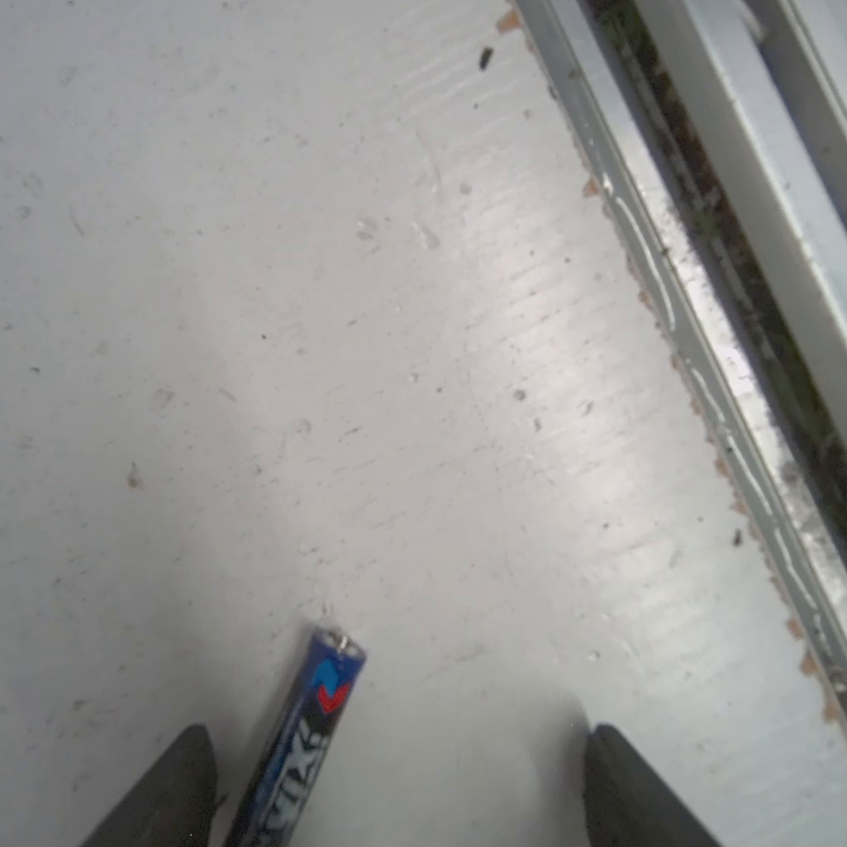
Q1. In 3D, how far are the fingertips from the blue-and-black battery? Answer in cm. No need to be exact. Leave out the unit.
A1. 2

